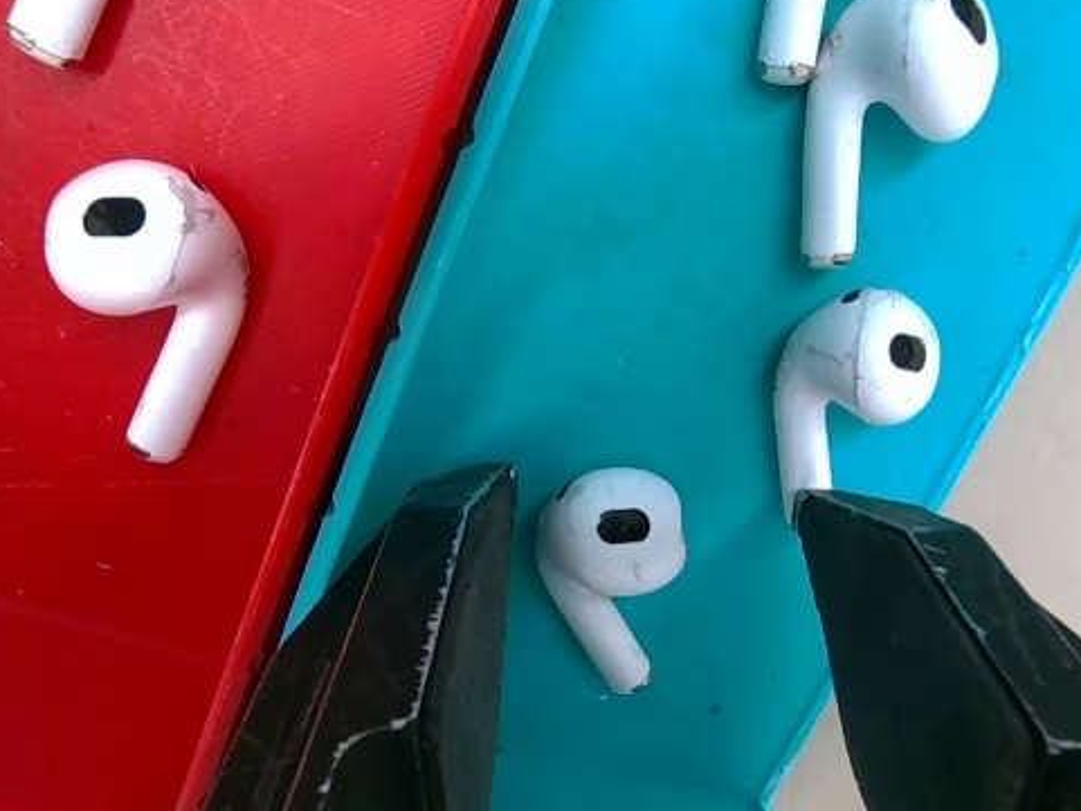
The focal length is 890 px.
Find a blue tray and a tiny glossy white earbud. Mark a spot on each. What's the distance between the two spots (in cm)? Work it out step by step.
Blue tray: at (612, 288), depth ≈ 10.6 cm
Tiny glossy white earbud: at (138, 237), depth ≈ 8.3 cm
Difference in the image plane ≈ 4.5 cm
Depth difference = 10.6 − 8.3 = 2.3 cm
Straight-line distance = √(difference in the image plane² + depth difference²) = √(4.5² + 2.3²) = 5.1 cm
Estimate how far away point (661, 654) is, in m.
0.120
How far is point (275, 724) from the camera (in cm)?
6.2
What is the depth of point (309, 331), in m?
0.097
